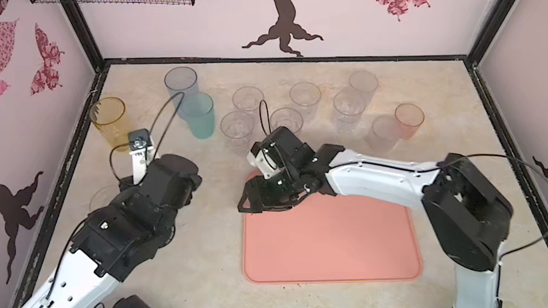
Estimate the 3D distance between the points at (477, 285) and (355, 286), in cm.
30.3
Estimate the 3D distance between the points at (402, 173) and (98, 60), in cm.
100.5
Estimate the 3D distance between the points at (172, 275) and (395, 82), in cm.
80.6
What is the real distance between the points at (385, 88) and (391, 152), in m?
0.225
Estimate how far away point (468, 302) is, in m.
0.617
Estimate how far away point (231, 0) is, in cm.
112.7
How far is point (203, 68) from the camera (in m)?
1.209
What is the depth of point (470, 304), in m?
0.617
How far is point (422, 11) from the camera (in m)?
1.161
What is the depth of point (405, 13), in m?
1.165
